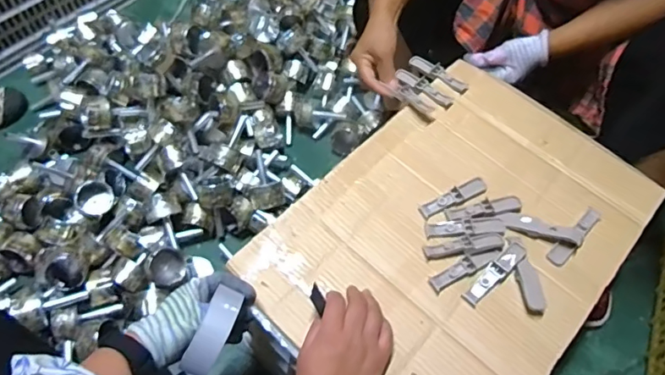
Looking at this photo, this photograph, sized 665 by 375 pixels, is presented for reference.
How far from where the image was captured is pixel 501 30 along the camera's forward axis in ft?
2.868

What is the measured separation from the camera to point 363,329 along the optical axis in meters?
0.500

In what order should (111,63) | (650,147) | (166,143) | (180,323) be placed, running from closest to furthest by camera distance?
(180,323) < (650,147) < (166,143) < (111,63)

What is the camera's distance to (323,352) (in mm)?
484

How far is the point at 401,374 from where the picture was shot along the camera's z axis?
52.5cm

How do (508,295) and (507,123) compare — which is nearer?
(508,295)

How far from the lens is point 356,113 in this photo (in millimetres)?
1008

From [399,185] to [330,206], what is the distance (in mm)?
99

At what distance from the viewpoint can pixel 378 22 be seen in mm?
708

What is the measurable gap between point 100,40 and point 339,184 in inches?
27.62

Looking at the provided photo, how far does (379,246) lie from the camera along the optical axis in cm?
59.9

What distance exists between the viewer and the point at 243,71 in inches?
37.34

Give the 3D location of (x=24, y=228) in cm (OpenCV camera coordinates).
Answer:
(-55.4, 7.5, 83.4)

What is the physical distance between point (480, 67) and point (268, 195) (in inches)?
16.22

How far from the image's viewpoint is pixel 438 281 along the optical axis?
574mm

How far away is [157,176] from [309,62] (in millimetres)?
415

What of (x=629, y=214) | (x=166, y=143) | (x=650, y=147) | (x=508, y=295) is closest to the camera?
(x=508, y=295)

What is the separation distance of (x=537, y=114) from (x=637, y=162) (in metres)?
0.172

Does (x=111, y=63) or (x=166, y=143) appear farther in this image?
(x=111, y=63)

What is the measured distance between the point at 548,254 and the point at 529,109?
23.2 cm

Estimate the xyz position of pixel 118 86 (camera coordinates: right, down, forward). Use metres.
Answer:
(-0.408, -0.191, 0.887)

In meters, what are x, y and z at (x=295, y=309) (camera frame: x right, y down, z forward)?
(-0.043, 0.140, 0.547)

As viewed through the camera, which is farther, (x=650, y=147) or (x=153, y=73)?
(x=153, y=73)
